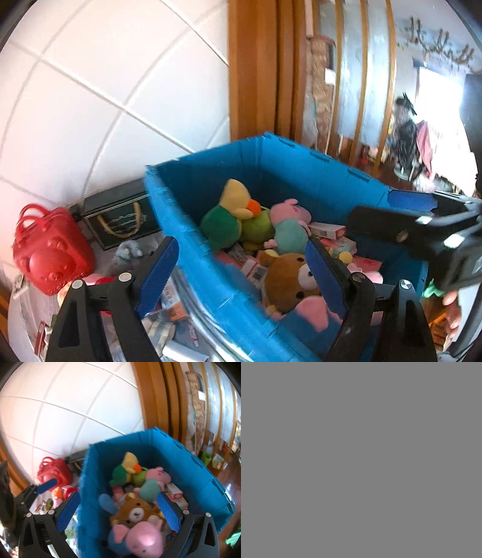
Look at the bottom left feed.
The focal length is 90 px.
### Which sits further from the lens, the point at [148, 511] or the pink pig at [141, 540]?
the point at [148, 511]

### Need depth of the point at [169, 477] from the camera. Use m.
0.385 m

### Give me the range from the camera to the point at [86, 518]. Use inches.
7.6 in

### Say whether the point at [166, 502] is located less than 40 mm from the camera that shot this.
no

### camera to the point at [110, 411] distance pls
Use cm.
60.9 cm

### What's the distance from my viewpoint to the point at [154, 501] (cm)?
31.5 cm

